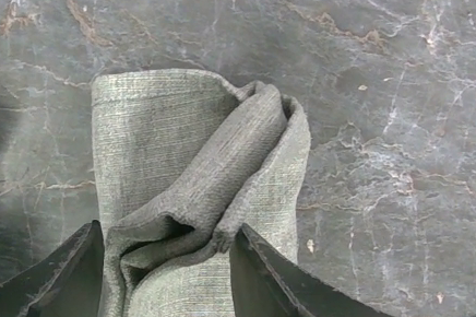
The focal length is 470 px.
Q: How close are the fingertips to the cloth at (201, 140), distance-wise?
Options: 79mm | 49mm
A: 49mm
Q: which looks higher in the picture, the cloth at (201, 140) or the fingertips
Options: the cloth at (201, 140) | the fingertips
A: the cloth at (201, 140)
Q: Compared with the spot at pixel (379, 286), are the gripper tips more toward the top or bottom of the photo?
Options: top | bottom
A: top
